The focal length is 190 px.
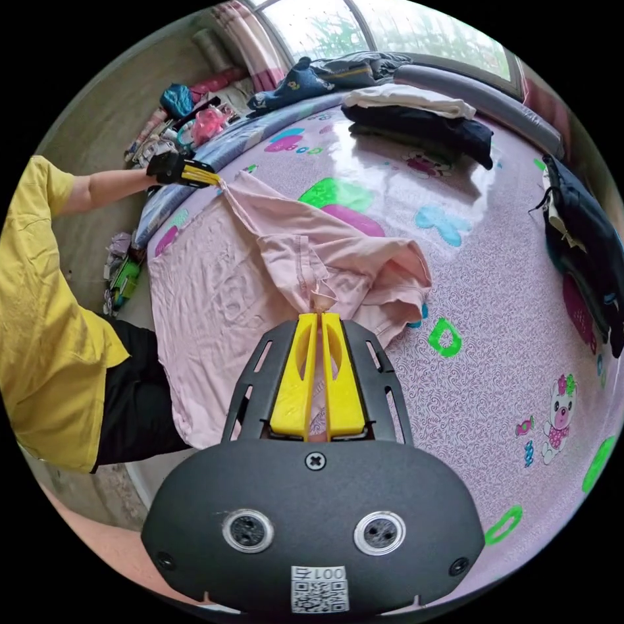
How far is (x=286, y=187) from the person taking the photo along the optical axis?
0.377 meters

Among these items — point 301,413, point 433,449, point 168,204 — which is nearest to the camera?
point 301,413

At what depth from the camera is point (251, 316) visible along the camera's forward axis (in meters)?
0.278

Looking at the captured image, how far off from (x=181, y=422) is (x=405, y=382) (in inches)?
14.37

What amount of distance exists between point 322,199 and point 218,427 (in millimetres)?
441

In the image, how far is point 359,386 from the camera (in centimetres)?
7.2

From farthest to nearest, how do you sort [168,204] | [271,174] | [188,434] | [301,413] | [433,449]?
1. [168,204]
2. [271,174]
3. [188,434]
4. [433,449]
5. [301,413]

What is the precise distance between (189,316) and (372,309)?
33.3cm

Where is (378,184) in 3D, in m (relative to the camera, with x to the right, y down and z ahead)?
(0.130, -0.250, 0.302)

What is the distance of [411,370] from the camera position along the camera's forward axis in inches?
7.61

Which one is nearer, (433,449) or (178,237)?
(433,449)

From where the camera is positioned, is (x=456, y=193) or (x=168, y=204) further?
(x=168, y=204)

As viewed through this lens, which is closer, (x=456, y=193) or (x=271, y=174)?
(x=456, y=193)

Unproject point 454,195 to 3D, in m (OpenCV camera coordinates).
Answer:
(0.268, -0.223, 0.247)

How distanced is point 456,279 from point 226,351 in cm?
35.8

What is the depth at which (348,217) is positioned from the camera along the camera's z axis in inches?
11.53

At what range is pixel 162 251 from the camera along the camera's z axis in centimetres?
48.1

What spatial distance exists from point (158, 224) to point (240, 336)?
732 millimetres

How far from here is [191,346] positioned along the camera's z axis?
0.298 meters

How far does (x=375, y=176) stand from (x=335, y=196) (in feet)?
0.334

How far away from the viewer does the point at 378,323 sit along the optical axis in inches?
8.38

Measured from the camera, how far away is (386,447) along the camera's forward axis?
0.147ft

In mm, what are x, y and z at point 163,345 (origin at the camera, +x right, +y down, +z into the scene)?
(-321, 71, 324)
